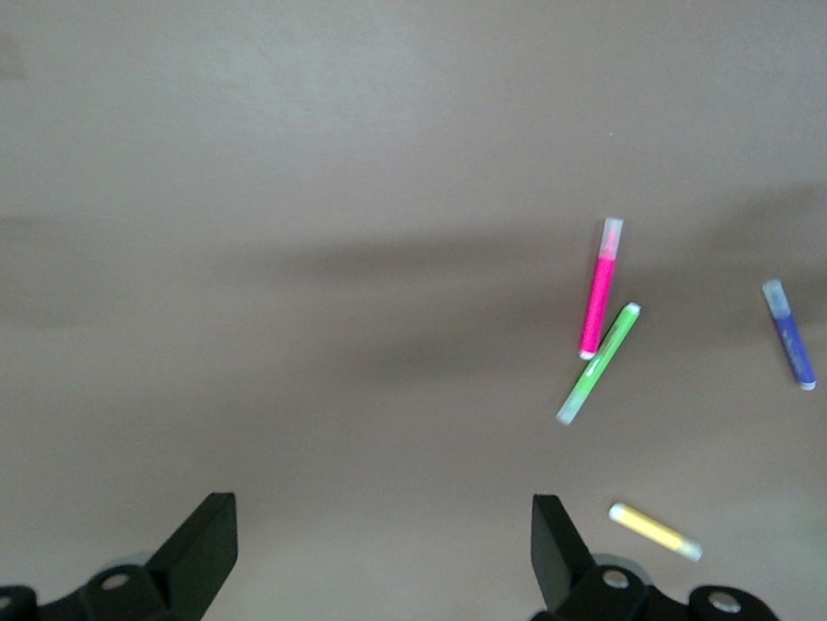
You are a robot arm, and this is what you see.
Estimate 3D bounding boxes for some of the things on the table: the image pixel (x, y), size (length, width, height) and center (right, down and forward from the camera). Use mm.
green marker: [626, 320]; [132, 16, 16]; [174, 52, 476] mm

